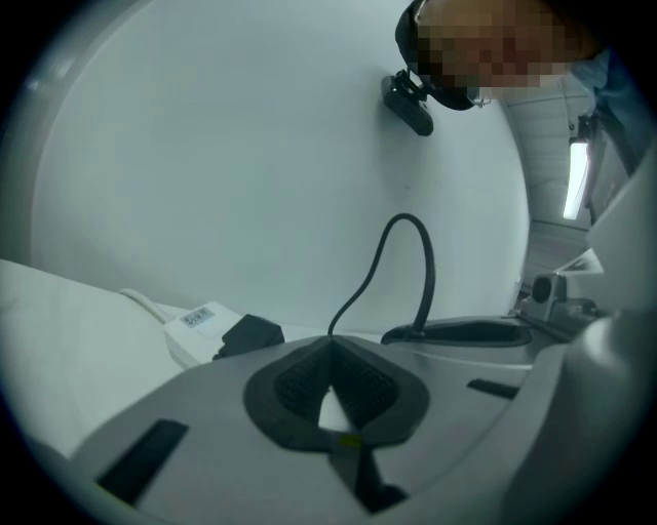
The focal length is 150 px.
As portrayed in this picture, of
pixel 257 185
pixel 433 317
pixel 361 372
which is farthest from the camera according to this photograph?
pixel 433 317

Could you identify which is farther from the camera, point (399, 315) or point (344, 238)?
point (399, 315)

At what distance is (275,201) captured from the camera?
0.16 m

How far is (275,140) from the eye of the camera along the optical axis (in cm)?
13.7

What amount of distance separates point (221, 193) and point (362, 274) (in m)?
0.20

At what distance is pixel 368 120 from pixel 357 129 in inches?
0.90

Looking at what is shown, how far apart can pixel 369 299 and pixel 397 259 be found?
0.248 feet

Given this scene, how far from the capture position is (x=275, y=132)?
134 millimetres

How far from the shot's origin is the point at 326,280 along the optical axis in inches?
7.82

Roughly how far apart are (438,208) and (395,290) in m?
0.17

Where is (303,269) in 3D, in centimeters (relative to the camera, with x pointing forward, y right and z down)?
(18.8, -3.3, 0.9)

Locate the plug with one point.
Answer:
(248, 334)

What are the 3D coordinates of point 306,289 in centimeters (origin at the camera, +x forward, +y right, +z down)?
(19.6, -3.0, 3.6)

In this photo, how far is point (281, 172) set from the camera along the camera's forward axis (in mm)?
150

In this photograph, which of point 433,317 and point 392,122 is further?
point 433,317

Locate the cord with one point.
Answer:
[428,256]

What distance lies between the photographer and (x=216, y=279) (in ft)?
0.54

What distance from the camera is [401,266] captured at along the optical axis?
233 millimetres

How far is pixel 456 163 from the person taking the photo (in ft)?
0.73
